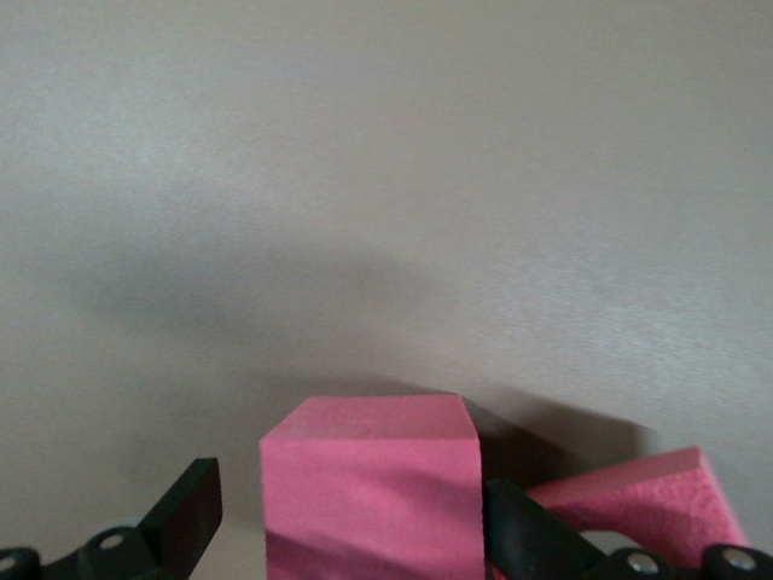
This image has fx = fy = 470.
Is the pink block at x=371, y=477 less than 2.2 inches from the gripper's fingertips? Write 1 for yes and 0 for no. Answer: 1
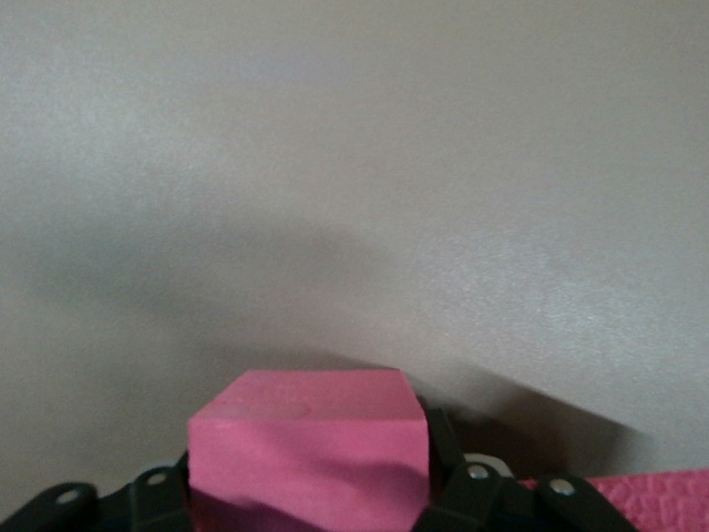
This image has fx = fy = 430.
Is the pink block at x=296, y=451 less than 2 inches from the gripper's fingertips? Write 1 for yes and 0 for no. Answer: 0
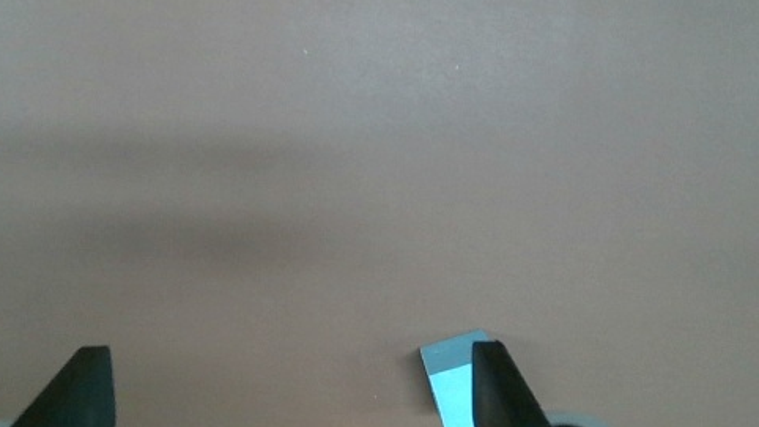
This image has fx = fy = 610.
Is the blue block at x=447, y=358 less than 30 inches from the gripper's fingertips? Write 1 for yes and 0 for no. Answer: 1
